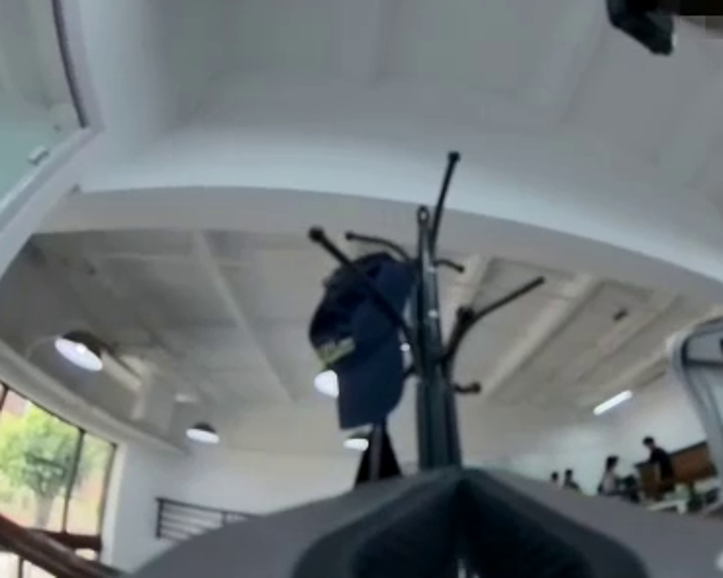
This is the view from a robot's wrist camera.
[INFO] the spot at pixel (308,441) or the spot at pixel (204,312) nearer camera: The spot at pixel (204,312).
[INFO] the spot at pixel (661,163) distance from lens: 1.82 m.
[INFO] camera depth of the spot at pixel (361,108): 1.71 m.
[INFO] depth reading for the spot at pixel (582,433): 4.65 m.
[INFO] distance camera to the spot at pixel (573,151): 1.74 m.
[INFO] the spot at pixel (698,373) z distance from camera: 0.15 m.
